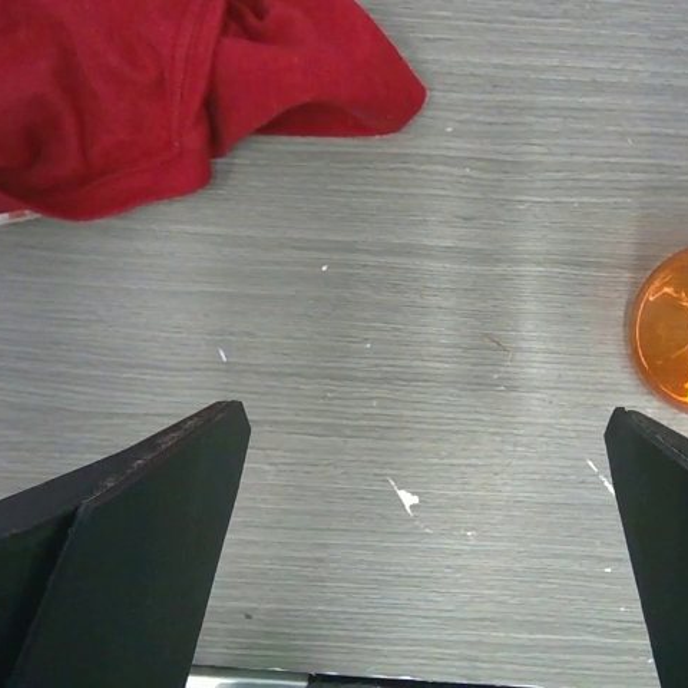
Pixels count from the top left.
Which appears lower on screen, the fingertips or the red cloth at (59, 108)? The fingertips.
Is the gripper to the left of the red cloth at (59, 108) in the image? No.
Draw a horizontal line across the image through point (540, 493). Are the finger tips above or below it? Above.
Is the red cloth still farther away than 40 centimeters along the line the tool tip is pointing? No.
